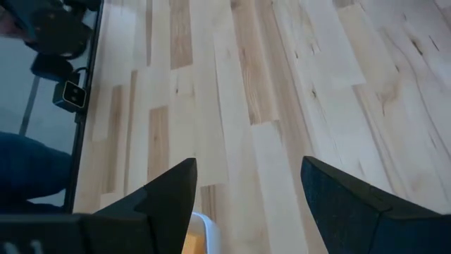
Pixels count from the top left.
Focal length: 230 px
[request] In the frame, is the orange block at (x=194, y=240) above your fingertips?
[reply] no
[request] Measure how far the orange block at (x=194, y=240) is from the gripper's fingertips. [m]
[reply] 0.212 m
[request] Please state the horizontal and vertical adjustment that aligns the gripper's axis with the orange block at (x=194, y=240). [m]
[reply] left: 0.051 m, down: 0.170 m
